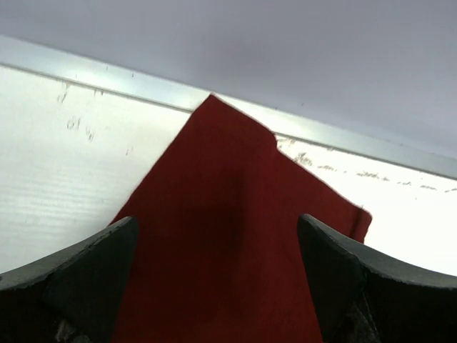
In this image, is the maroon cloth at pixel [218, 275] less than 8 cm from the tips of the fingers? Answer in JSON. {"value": true}
